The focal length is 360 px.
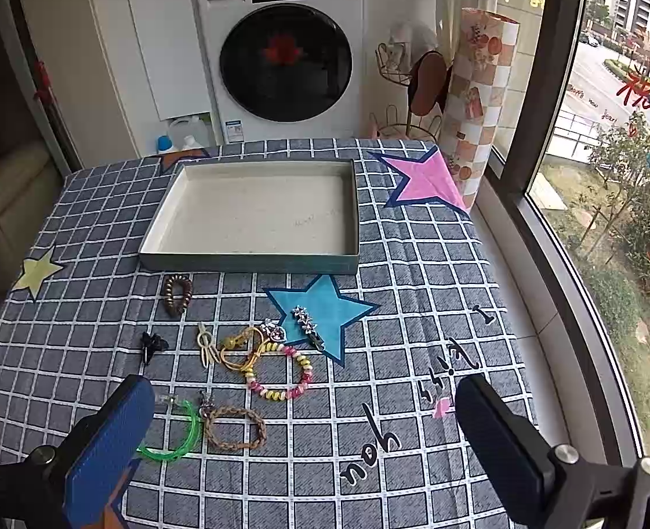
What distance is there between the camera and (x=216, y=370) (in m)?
0.36

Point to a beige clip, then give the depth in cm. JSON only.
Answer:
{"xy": [207, 342], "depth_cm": 37.8}

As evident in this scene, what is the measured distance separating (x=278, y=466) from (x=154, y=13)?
1422mm

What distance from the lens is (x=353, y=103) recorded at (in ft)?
4.38

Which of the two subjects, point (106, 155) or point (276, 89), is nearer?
point (106, 155)

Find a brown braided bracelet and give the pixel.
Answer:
(235, 428)

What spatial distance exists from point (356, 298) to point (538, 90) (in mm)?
943

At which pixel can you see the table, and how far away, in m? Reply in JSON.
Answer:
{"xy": [290, 519], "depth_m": 0.260}

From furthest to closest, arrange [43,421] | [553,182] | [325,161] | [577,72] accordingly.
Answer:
[553,182], [577,72], [325,161], [43,421]

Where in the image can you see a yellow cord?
(242, 348)

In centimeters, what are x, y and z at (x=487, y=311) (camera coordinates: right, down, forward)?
(20.0, 5.6, 40.3)

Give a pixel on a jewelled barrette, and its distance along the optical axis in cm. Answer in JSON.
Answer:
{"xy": [308, 326], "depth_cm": 38.7}

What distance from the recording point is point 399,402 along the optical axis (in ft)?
1.10

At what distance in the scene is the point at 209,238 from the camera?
0.48 meters

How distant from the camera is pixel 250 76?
3.922ft

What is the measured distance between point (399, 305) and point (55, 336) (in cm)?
45.5

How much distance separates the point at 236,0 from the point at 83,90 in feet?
1.98

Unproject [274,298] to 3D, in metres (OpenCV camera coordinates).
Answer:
(-0.060, 0.041, 0.420)

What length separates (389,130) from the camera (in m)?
1.45

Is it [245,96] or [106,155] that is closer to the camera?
[106,155]

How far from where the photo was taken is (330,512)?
0.27 meters

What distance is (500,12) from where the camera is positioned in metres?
0.94

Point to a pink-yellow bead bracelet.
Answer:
[281,374]
